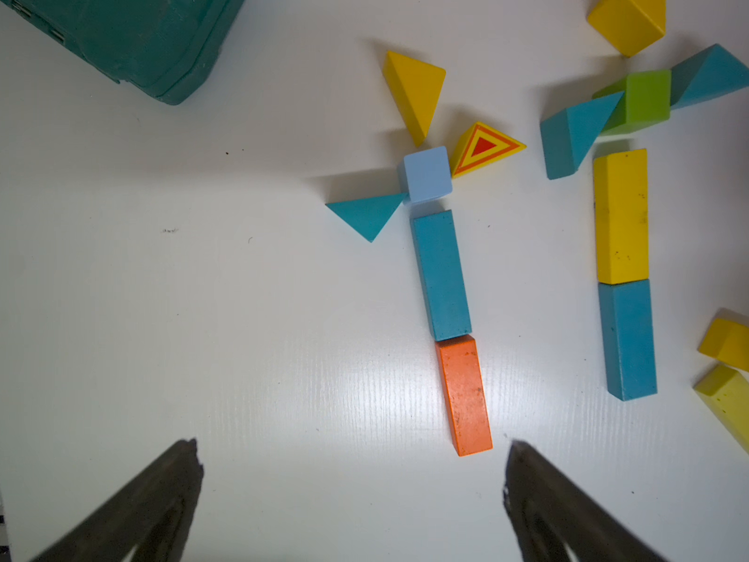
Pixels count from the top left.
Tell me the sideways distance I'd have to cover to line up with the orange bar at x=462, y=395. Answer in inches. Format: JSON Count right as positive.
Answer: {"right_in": 3.4}
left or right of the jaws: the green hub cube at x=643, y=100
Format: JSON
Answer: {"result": "right"}
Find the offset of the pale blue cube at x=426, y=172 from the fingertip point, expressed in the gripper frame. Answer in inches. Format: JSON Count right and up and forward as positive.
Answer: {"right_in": 2.0, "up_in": 2.1, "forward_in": 6.2}
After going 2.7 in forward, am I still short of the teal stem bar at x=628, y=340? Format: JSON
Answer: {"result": true}
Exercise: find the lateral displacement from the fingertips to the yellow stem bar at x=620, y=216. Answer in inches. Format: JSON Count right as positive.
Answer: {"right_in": 7.9}
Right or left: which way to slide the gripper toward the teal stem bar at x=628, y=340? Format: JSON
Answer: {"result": "right"}
